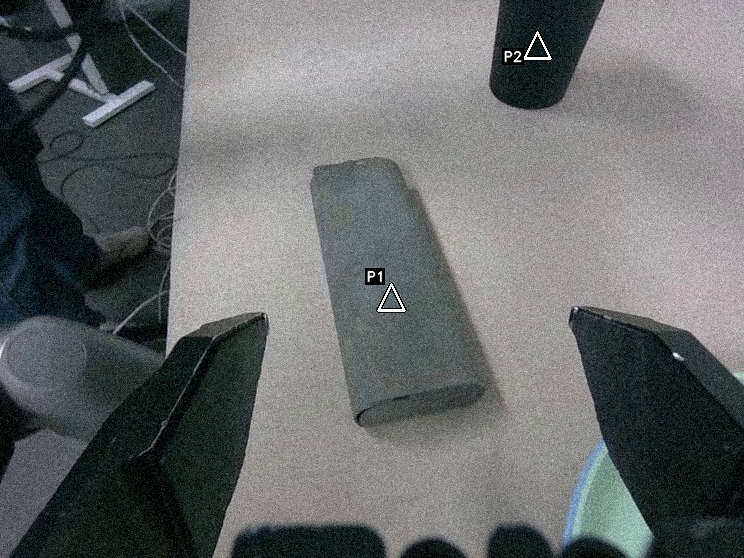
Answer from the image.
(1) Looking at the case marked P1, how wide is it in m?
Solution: approx. 0.065 metres
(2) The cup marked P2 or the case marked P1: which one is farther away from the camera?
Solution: the cup
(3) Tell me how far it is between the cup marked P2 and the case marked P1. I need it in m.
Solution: approx. 0.212 metres
